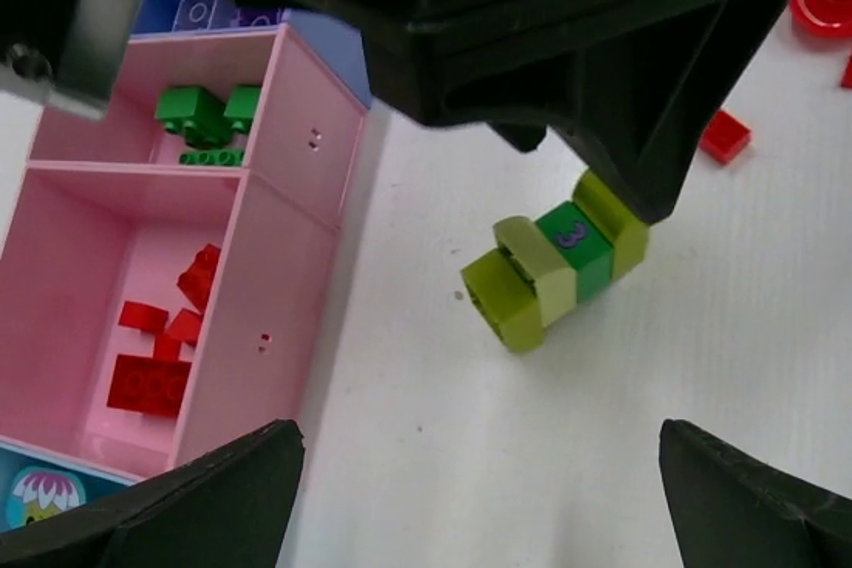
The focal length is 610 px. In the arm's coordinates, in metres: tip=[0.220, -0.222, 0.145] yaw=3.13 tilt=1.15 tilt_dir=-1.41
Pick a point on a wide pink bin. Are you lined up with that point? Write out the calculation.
Wide pink bin: at (93, 265)
Where the gripper would land if lowered straight down: (594, 465)
Gap right in the picture ≈ -0.304 m
Gap up in the picture ≈ 0.130 m
Picture right, in the arm's axes = (cos(yaw), sin(yaw)) = (cos(3.13), sin(3.13)) = (-1.000, 0.012)
Picture up, in the arm's axes = (-sin(yaw), cos(yaw)) = (-0.012, -1.000)
Move = gap right × picture right + gap up × picture up = -0.304 × (-1.000, 0.012) + 0.130 × (-0.012, -1.000) = (0.302, -0.134) m
Goal = tip + move = (0.220, -0.222) + (0.302, -0.134) = (0.522, -0.356) m
Distance to move = √(0.302² + (-0.134)²) = 0.330 m
Lined up (within 0.02 m)? 0.330 ≥ 0.02, so no
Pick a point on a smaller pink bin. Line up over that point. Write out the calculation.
Smaller pink bin: at (310, 127)
Where the gripper would land if lowered straight down: (594, 465)
Gap right in the picture ≈ -0.130 m
Gap up in the picture ≈ 0.174 m
Picture right, in the arm's axes = (cos(yaw), sin(yaw)) = (cos(3.13), sin(3.13)) = (-1.000, 0.012)
Picture up, in the arm's axes = (-sin(yaw), cos(yaw)) = (-0.012, -1.000)
Move = gap right × picture right + gap up × picture up = -0.130 × (-1.000, 0.012) + 0.174 × (-0.012, -1.000) = (0.128, -0.176) m
Goal = tip + move = (0.220, -0.222) + (0.128, -0.176) = (0.348, -0.398) m
Distance to move = √(0.128² + (-0.176)²) = 0.218 m
Lined up before moving (within 0.02 m)? 0.218 ≥ 0.02, so no
